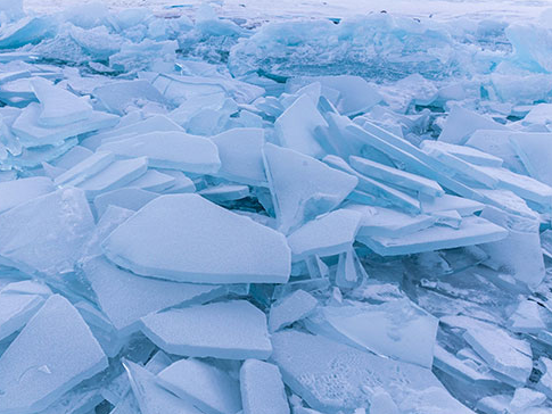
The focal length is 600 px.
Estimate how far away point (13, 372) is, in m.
2.64
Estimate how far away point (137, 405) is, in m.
2.57
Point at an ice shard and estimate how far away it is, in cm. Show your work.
Position in the image: (198, 245)
Opposite edges: (112, 233), (289, 256)
Apparent size = √((289 - 112)² + (256 - 233)²) = 178 px
Actual size ≈ 93.1 cm
Depth = focal length · actual size / apparent size = 600 · 93.1 / 178 = 313.8 cm
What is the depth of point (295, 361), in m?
2.80
